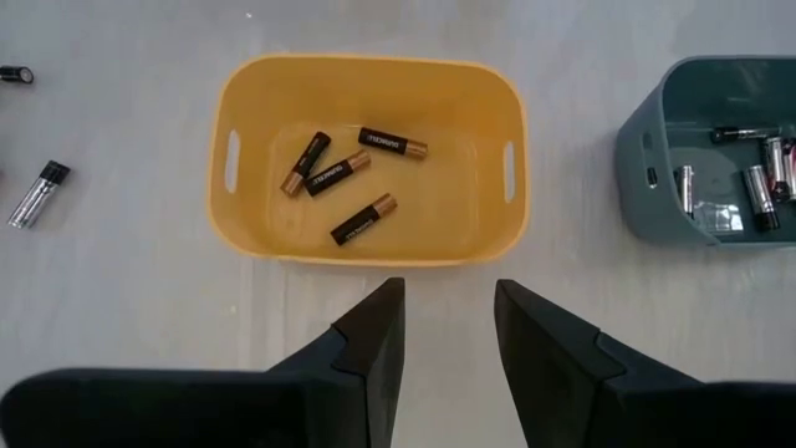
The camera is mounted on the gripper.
If I stand where the camera is, which way do I move my hand to go from the silvery battery at pixel x=26, y=213 to the dark cylindrical battery at pixel x=379, y=209, left or right?

right

In a mirrored copy of this image, which would be further left, the silvery battery at pixel x=26, y=213 or the dark cylindrical battery at pixel x=379, y=209?

the dark cylindrical battery

